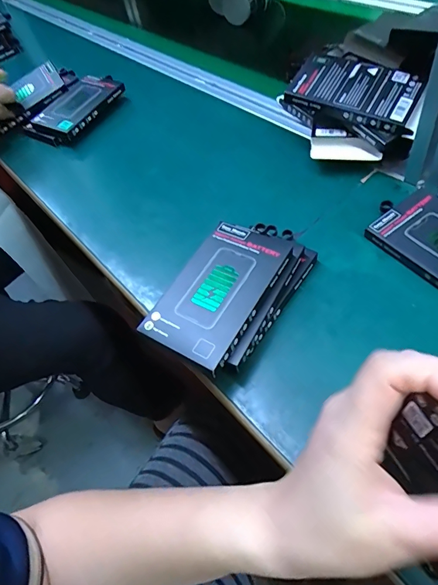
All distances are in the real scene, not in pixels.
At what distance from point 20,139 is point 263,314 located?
1.786ft

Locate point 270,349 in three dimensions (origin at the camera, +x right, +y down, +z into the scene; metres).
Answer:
(0.045, 0.050, 0.348)

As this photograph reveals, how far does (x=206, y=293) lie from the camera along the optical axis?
1.101 feet

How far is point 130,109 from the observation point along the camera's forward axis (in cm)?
61.3

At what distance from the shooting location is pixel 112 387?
31.02 inches

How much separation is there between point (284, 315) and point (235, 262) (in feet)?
0.214

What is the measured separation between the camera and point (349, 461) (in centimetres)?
17.7

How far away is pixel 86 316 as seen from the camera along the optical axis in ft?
2.361

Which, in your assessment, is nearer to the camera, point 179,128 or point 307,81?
point 307,81

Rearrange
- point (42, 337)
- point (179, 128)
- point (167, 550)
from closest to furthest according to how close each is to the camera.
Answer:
point (167, 550)
point (179, 128)
point (42, 337)

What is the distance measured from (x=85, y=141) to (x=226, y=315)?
1.401 ft

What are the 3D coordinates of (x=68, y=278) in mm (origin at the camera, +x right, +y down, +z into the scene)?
(-412, -39, 1085)

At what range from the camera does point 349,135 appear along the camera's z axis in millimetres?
438

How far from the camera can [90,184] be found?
0.548 metres

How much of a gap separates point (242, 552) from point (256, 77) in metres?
0.936

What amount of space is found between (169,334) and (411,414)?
18.7 centimetres

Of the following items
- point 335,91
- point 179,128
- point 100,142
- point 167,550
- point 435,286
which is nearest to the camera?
point 167,550

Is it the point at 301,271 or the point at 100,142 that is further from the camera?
the point at 100,142

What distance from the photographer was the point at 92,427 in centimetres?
108.4

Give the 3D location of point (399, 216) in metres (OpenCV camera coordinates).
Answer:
(0.172, -0.073, 0.380)

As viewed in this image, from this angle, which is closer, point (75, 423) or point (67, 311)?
point (67, 311)

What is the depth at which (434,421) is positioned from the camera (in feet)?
0.583

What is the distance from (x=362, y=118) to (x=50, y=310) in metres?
0.599
